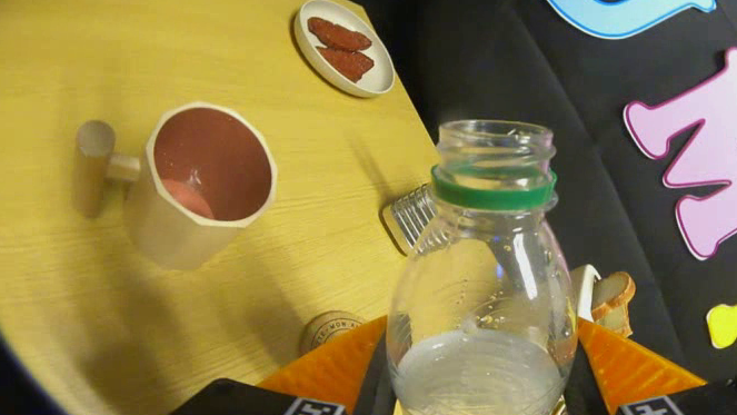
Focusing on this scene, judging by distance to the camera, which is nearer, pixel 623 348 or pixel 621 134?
pixel 623 348

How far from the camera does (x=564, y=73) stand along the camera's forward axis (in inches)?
19.46

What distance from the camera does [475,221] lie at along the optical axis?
8.9 cm

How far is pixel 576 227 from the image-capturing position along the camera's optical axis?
0.544 m

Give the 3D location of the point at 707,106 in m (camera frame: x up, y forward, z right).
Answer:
(0.175, 0.361, 0.513)

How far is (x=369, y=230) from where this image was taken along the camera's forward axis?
0.422m

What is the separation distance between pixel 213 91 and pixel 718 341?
0.953 meters

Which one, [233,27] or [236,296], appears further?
[233,27]

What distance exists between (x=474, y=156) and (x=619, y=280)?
14.42 inches

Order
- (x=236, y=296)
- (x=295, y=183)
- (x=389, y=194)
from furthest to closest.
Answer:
(x=389, y=194) > (x=295, y=183) > (x=236, y=296)

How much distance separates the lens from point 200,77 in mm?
359

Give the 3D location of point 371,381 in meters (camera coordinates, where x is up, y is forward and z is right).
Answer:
(-0.060, 0.100, -0.003)

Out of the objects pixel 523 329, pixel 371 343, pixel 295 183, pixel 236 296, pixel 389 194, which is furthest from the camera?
pixel 389 194

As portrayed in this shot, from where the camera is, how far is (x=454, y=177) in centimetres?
8.9

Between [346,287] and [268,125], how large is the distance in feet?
0.727

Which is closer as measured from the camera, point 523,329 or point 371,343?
point 523,329

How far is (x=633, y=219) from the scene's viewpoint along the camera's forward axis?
0.482m

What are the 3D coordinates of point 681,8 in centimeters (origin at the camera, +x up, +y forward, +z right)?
(37.4, 33.6, 47.8)

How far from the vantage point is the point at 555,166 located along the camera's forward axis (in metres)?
0.541

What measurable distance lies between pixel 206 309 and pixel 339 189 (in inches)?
9.43

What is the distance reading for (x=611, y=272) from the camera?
523 millimetres

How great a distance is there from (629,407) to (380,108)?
23.08 inches

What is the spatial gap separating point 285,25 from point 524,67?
0.416 m
